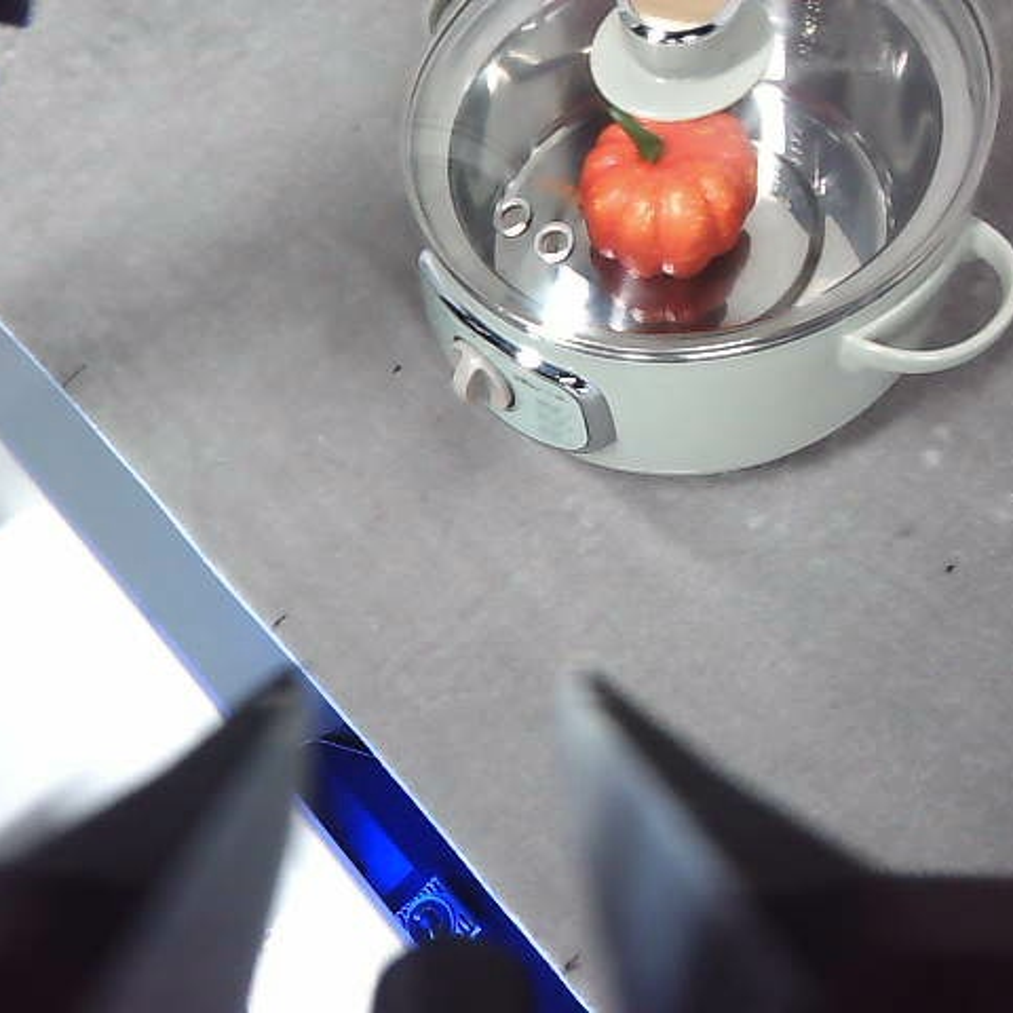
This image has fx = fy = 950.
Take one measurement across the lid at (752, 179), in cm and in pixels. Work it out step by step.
Real size: about 23.3 cm
Edge pixels: (408, 179), (980, 179)
Size in pixels = 980 - 408 = 572 px
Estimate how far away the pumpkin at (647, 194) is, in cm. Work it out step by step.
Real size: about 7.9 cm
Edge pixels: (580, 192), (753, 198)
Size in pixels = sqrt((753 - 580)^2 + (198 - 192)^2) = 173 px
Distance from the camera = focal length * real size / size in pixels = 950 * 7.9 / 173 = 43.4 cm
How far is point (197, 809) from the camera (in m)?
0.088
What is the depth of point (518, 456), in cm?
51.1
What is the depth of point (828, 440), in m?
0.476
